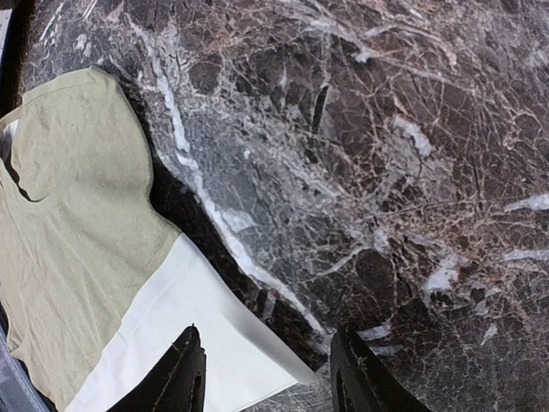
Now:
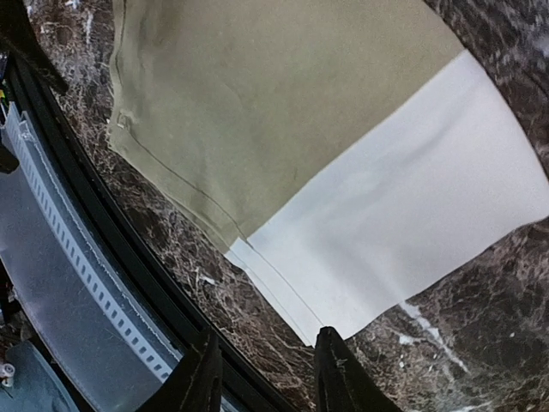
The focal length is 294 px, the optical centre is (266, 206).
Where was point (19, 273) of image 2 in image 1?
out of view
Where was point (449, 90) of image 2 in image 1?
[115, 377]
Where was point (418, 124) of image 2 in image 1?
[107, 386]
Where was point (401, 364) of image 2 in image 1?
out of view
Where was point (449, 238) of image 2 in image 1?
out of view
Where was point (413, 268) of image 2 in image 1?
out of view
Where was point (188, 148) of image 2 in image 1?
[39, 343]
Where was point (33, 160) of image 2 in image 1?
out of view
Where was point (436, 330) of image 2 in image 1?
out of view
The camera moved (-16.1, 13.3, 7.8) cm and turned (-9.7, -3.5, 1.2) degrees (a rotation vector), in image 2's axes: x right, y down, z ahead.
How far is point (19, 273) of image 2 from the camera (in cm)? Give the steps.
Match in image 1: out of view, so can't triangulate
Depth ≈ 39.5 cm
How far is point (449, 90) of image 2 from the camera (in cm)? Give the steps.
Match in image 1: (115, 377)
Lens distortion: too large to triangulate
Depth ≈ 9.7 cm
